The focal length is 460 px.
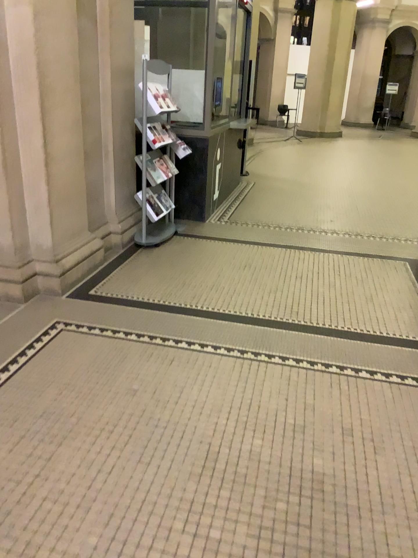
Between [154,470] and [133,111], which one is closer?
[154,470]

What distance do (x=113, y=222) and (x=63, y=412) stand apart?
7.80 feet

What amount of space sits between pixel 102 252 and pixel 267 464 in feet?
8.56

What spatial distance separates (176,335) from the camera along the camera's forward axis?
2867 millimetres

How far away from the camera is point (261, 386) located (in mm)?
2414

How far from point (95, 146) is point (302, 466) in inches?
115

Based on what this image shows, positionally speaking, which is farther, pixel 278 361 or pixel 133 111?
pixel 133 111

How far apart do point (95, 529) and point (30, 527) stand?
22 centimetres

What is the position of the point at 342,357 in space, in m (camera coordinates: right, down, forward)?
(0.78, 0.49, 2.69)

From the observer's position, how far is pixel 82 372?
8.03 ft

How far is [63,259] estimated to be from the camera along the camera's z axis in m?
3.37

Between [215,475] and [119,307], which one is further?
[119,307]

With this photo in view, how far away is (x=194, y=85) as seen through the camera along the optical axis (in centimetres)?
495

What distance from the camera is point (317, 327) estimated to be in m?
3.03

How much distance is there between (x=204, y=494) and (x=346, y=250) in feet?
10.7

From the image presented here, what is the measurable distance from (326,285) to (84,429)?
7.54ft

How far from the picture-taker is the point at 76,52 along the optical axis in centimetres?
323

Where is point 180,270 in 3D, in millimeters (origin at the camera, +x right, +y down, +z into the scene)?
(-229, -22, 3850)

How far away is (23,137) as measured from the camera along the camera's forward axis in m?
2.91

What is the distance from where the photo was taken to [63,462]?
6.13 feet

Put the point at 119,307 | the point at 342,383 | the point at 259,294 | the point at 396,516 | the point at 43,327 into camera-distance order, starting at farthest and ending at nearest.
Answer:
1. the point at 259,294
2. the point at 119,307
3. the point at 43,327
4. the point at 342,383
5. the point at 396,516

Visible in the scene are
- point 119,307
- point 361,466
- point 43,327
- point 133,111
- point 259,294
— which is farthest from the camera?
point 133,111

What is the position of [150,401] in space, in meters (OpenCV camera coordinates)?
(-0.28, 0.63, 2.26)
